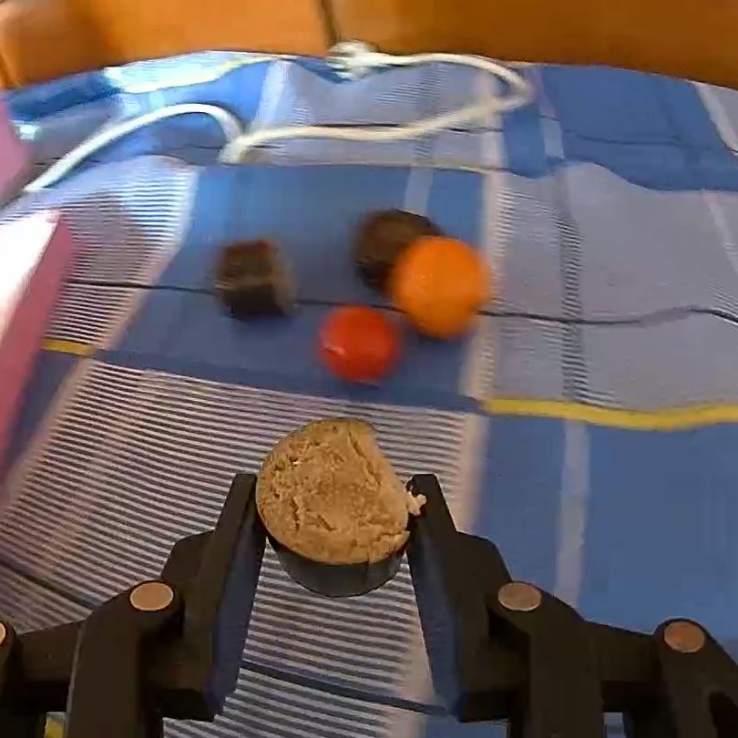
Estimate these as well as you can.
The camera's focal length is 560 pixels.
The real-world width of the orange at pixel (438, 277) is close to 1.4in.
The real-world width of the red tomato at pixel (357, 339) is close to 1.1in.
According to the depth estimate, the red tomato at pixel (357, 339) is 8.0in from the camera.
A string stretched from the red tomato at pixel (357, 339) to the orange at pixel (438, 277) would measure 1.5in.
